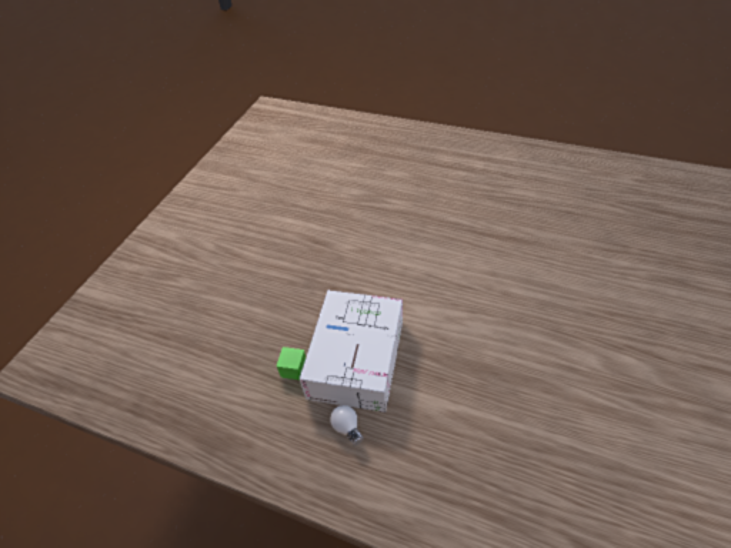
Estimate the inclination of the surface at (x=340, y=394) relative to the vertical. About 0°
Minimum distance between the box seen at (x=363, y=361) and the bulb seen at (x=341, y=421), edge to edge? About 1 centimetre
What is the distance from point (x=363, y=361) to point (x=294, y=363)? About 11 centimetres
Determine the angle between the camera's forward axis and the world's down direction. About 41°
